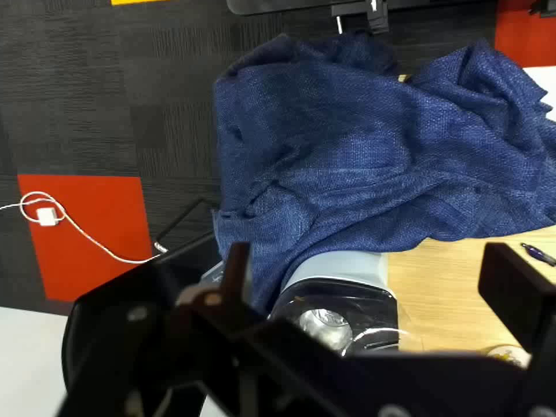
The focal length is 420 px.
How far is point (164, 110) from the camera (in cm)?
137.7
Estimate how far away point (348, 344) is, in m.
0.473
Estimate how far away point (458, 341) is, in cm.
69.5
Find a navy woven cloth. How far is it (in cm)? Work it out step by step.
Position in the image: (372, 163)
Edge pixels: (221, 189), (545, 91)
Span in pixels = sqrt((545 - 221)^2 + (189 - 91)^2) = 338 px
True span: about 46.9 cm
Distance from the camera = focal length * true span / span in pixels = 420 * 46.9 / 338 = 58.3 cm
